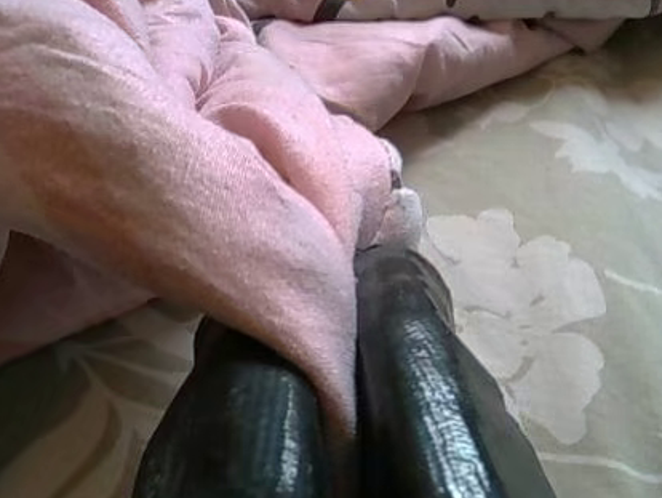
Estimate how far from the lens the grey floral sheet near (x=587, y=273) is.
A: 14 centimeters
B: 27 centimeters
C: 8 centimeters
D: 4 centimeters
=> B
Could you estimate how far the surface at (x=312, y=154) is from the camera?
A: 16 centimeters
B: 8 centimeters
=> B
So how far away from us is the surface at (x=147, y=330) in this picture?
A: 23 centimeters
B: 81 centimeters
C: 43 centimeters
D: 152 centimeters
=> A
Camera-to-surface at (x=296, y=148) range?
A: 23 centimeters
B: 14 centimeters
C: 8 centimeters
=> C
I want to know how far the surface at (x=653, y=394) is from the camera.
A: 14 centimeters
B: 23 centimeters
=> B
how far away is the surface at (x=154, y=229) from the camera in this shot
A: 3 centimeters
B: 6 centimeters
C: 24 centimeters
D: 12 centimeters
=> B
